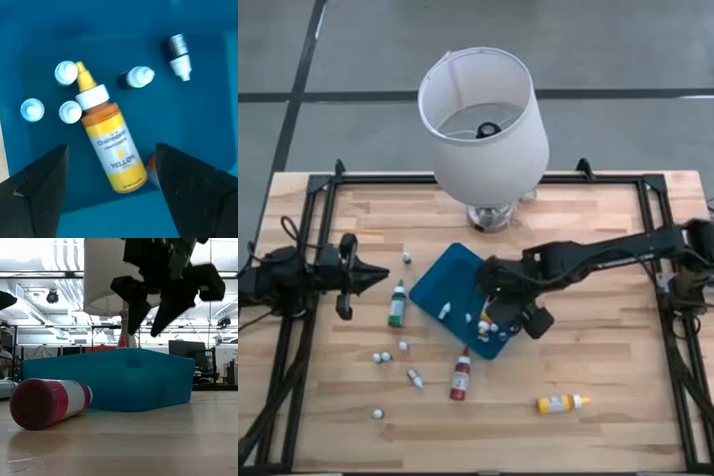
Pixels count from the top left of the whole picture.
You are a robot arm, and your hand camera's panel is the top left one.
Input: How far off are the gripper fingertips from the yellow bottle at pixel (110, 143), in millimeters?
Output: 76 millimeters
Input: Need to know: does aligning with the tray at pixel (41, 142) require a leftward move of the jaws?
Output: yes
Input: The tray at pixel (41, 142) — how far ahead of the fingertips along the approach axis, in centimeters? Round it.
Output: 9 centimeters
